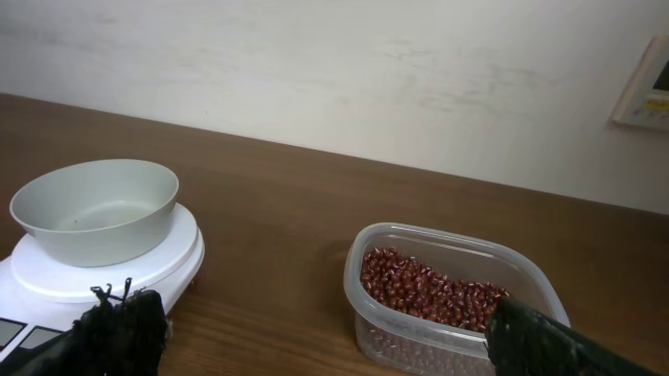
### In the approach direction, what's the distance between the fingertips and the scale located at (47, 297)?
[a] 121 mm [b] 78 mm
a

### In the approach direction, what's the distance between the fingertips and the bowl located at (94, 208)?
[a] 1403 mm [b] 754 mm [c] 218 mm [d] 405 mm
c

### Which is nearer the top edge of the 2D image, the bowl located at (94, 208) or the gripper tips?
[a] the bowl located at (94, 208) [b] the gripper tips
a

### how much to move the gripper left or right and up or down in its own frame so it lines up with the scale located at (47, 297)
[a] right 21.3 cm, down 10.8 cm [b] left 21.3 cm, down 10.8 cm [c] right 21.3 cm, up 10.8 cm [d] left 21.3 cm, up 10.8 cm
b

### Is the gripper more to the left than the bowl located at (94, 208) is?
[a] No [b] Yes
a

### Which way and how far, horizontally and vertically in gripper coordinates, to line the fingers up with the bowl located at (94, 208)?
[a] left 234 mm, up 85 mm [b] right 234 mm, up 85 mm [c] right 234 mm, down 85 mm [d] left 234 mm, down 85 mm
d

